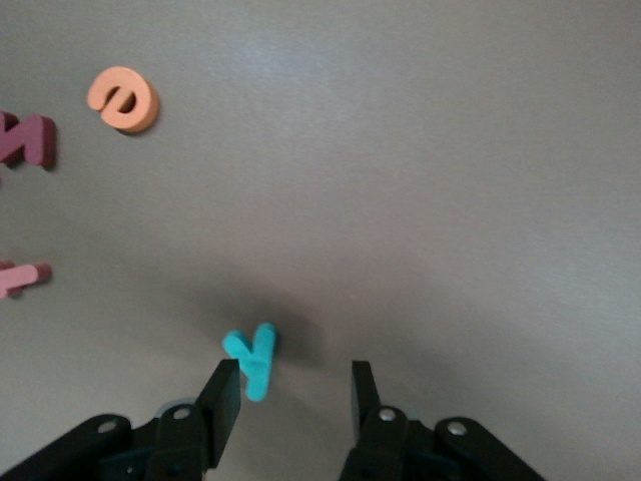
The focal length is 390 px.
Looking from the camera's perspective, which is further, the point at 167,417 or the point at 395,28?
the point at 395,28

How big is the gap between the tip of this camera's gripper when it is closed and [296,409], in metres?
0.029

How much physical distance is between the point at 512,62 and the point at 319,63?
0.274 ft

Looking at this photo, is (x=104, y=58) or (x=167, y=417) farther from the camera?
(x=104, y=58)

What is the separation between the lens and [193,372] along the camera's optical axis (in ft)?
0.603

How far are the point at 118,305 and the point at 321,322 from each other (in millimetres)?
95

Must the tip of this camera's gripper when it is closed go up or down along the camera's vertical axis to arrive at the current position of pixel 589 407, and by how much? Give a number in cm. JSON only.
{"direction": "down", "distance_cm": 1.9}

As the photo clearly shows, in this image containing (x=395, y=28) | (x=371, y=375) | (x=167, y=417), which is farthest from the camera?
(x=395, y=28)

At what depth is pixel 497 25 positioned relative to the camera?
6.50 inches

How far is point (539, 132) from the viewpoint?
0.169 metres

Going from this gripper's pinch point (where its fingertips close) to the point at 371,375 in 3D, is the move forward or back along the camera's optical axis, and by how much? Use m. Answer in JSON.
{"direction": "back", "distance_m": 0.021}

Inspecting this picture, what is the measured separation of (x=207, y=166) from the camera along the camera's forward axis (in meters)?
0.173

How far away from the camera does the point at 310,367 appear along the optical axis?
0.599ft

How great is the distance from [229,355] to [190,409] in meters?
0.067

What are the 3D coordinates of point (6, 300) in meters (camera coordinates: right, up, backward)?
(-0.149, -0.027, -0.181)

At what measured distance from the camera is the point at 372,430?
10.8 centimetres

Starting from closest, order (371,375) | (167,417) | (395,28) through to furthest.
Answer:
(167,417) → (371,375) → (395,28)

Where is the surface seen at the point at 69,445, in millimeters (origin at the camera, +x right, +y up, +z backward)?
(-65, -52, -98)

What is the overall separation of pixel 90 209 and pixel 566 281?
22.0 cm

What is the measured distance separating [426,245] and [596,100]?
0.097 meters

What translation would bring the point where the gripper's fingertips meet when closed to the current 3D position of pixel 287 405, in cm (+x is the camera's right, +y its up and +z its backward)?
(-0.6, -1.8, -2.1)

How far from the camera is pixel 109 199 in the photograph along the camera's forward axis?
17.5cm

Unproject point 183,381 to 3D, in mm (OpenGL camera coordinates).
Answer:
(-67, -67, -184)

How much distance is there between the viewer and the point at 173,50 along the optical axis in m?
0.168

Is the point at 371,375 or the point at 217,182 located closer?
the point at 371,375

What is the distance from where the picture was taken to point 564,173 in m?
0.171

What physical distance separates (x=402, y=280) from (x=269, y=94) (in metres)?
0.102
